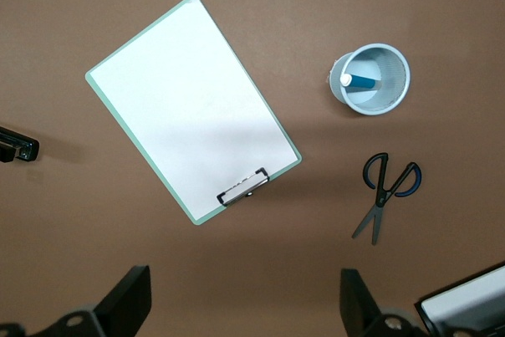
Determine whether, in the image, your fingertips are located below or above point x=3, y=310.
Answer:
Above
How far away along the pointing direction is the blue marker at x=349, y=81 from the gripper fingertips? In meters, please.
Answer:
~0.249 meters
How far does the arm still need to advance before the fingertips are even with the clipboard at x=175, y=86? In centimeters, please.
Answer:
~37.2 centimeters
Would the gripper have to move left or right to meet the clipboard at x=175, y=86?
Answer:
Left
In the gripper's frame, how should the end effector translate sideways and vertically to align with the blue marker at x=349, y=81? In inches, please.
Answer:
Right: 4.4 inches / up: 5.0 inches
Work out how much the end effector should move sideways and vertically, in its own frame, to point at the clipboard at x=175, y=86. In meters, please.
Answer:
Left: 0.136 meters / up: 0.133 meters
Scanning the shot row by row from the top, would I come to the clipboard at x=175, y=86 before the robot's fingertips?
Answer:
Yes
